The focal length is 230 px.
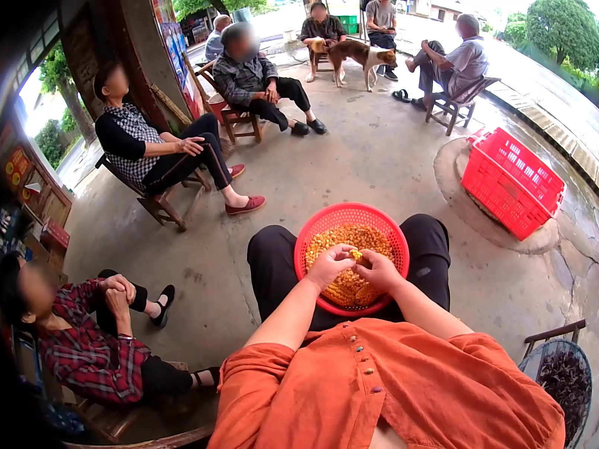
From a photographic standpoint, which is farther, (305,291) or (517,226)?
(517,226)

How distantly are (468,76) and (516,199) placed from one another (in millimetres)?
1078

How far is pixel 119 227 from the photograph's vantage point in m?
1.539

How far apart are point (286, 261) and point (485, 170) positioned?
1.149 m

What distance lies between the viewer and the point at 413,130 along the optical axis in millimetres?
1596

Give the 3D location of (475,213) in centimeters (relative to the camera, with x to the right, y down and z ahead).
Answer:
(104.5, -6.0, 109.3)

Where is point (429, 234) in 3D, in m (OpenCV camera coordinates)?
(0.342, 0.028, 0.545)

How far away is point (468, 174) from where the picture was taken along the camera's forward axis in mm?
1054

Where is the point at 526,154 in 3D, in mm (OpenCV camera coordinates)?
(1459, -465, 901)

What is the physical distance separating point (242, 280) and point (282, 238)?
578 mm

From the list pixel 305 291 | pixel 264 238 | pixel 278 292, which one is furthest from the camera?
pixel 264 238

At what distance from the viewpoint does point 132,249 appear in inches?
53.54

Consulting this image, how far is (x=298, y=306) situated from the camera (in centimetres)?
46.5

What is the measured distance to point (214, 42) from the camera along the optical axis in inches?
69.07

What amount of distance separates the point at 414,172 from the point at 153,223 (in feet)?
6.010

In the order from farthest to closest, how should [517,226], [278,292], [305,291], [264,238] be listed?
1. [517,226]
2. [264,238]
3. [278,292]
4. [305,291]

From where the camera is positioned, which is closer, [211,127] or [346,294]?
[346,294]

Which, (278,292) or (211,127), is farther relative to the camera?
(211,127)

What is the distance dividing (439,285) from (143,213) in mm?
1915

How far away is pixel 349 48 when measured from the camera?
1.812 m

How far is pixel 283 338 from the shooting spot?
403mm

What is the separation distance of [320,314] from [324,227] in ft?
0.869

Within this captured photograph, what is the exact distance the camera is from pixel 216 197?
57.27 inches
